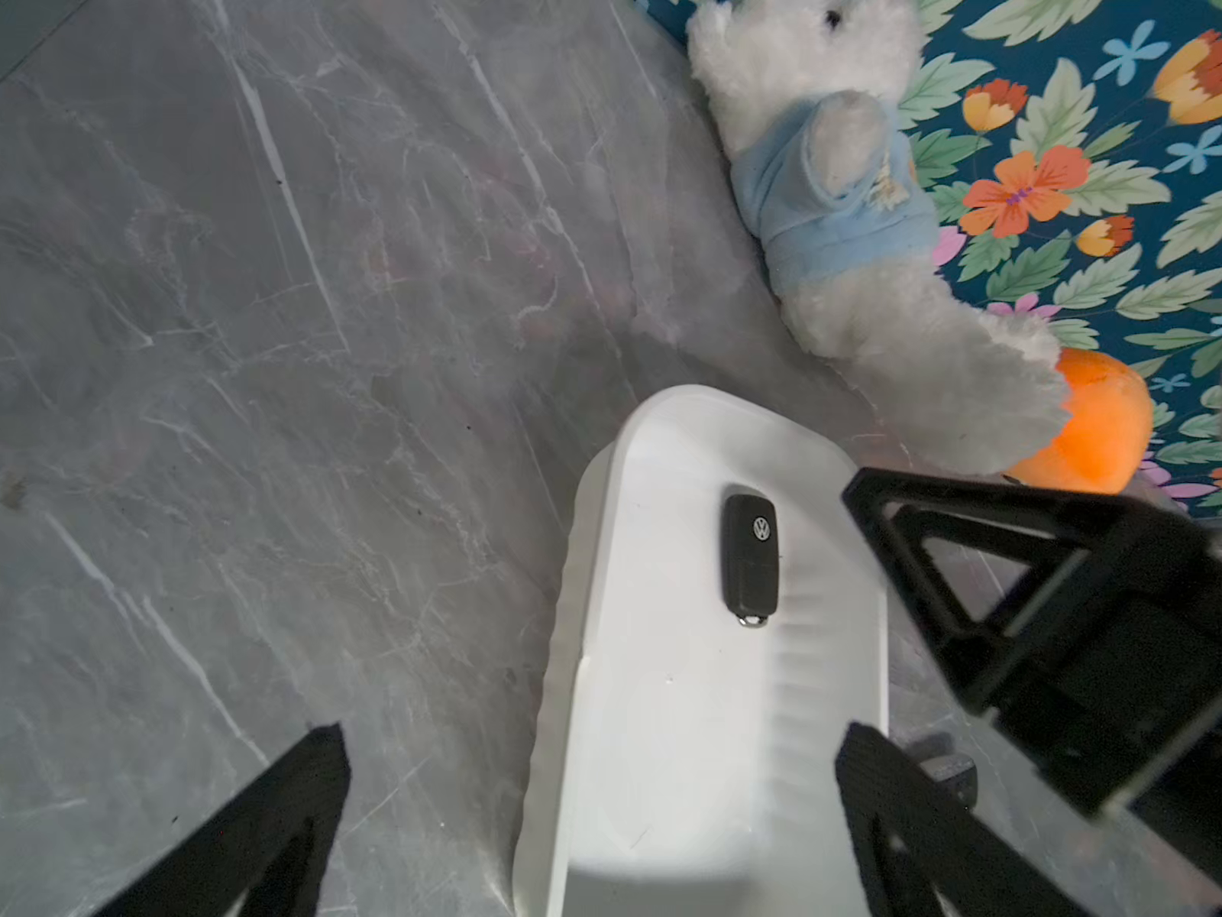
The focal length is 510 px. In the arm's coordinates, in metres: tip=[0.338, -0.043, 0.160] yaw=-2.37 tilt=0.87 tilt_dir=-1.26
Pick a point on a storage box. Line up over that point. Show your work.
Storage box: pixel (670, 716)
Spot straight below the gripper: (448, 678)
Error right in the image ≈ 0.112 m
Error up in the image ≈ -0.022 m
Image right, in the arm's axes = (cos(yaw), sin(yaw)) = (cos(-2.37), sin(-2.37)) = (-0.717, -0.697)
Image up, in the arm's axes = (-sin(yaw), cos(yaw)) = (0.697, -0.717)
Move = error right * image right + error up * image up = 0.112 * (-0.717, -0.697) + (-0.022) * (0.697, -0.717) = (-0.096, -0.062) m
Goal = tip + move = (0.338, -0.043) + (-0.096, -0.062) = (0.242, -0.105) m
Length of the move = sqrt((-0.096)^2 + (-0.062)^2) = 0.114 m
Lined up to begin with (within 0.02 m)? 0.114 >= 0.02, so no
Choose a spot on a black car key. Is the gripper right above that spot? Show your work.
Black car key: pixel (751, 555)
Spot straight below the gripper: (448, 678)
Error right in the image ≈ 0.156 m
Error up in the image ≈ 0.053 m
Image right, in the arm's axes = (cos(yaw), sin(yaw)) = (cos(-2.37), sin(-2.37)) = (-0.717, -0.697)
Image up, in the arm's axes = (-sin(yaw), cos(yaw)) = (0.697, -0.717)
Move = error right * image right + error up * image up = 0.156 * (-0.717, -0.697) + 0.053 * (0.697, -0.717) = (-0.075, -0.147) m
Goal = tip + move = (0.338, -0.043) + (-0.075, -0.147) = (0.263, -0.190) m
Length of the move = sqrt((-0.075)^2 + (-0.147)^2) = 0.165 m
Lined up (within 0.02 m)? 0.165 >= 0.02, so no
